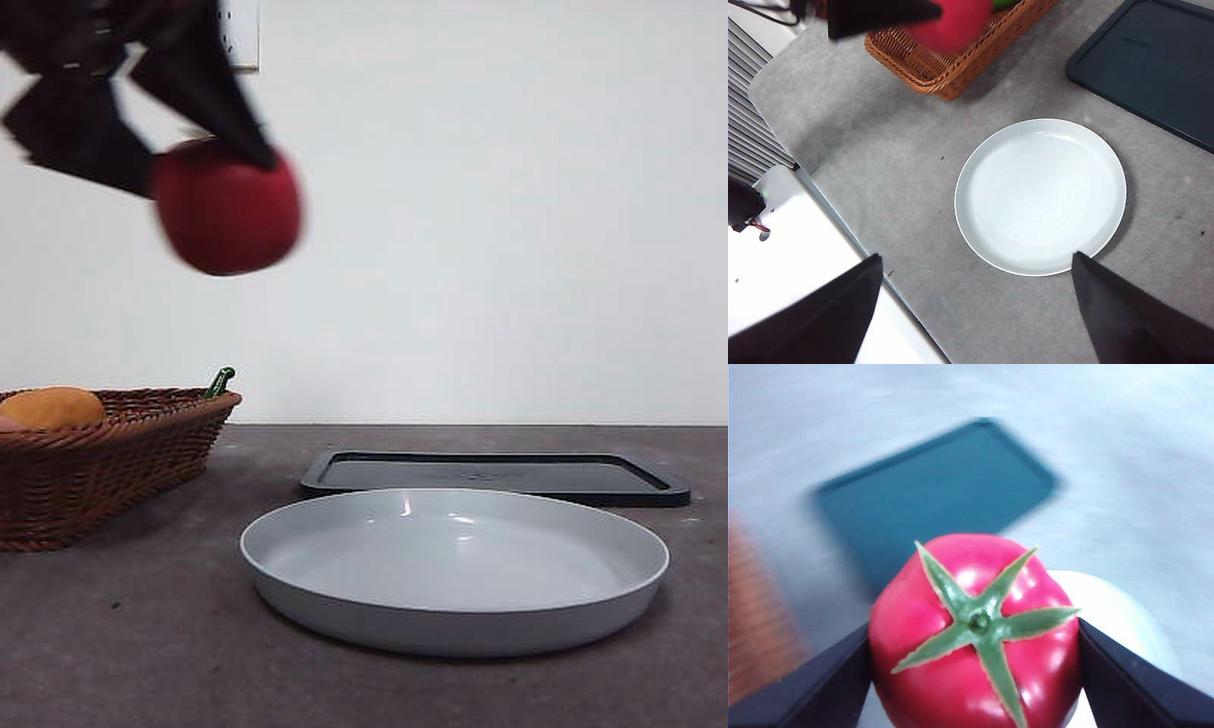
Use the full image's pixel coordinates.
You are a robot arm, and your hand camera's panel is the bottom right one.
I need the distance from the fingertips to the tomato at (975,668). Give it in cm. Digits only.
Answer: 2.2
